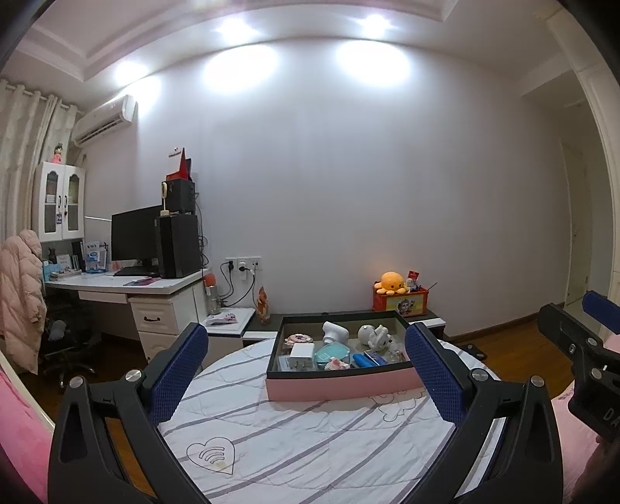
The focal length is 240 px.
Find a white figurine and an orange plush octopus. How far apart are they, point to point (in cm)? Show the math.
White figurine: at (367, 331), depth ≈ 48.0 cm
Orange plush octopus: at (392, 284), depth ≈ 135.7 cm
Gap in the image plane ≈ 39.7 cm
Depth gap = 135.7 − 48.0 = 87.7 cm
Straight-line distance = √(gap in the image plane² + depth gap²) = √(39.7² + 87.7²) = 96.3 cm
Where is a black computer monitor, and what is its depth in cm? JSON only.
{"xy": [134, 239], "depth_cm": 138.4}
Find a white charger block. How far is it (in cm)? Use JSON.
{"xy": [302, 354], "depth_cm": 37.7}
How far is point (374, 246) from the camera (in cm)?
154.3
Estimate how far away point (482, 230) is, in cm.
151.1
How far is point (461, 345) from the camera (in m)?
1.523
